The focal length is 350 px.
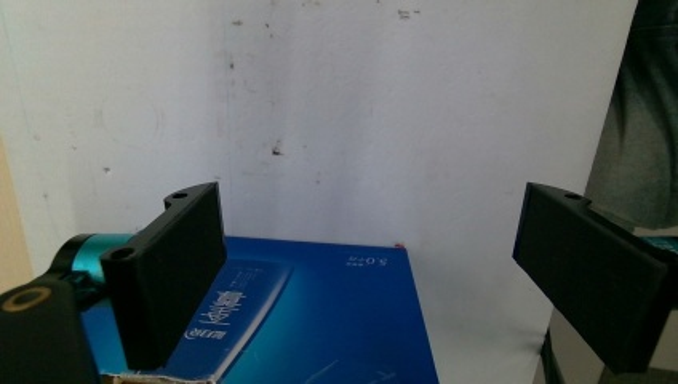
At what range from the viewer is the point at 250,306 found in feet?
0.729

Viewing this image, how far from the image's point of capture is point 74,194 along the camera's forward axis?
1.051 ft

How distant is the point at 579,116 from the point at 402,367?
0.780 ft

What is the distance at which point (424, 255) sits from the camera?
31.7cm

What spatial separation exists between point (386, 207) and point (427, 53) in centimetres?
12.9

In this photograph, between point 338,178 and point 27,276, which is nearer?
point 338,178

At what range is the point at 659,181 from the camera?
377mm

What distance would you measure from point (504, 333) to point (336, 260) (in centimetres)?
19.0

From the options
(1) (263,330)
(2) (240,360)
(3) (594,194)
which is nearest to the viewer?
(2) (240,360)

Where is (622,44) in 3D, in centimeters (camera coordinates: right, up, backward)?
(21.1, 11.0, -25.7)

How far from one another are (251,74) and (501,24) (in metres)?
0.195

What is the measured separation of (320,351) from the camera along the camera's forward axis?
18.8cm

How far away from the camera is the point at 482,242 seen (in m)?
0.310

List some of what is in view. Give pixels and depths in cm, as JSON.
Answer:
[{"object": "blue carton", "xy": [320, 312], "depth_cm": 22.0}]

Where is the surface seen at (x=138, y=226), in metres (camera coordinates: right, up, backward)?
(-0.190, -0.032, -0.326)

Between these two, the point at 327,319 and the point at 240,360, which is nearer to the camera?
the point at 240,360

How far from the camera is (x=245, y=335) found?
0.198m

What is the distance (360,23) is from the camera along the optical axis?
0.861 feet
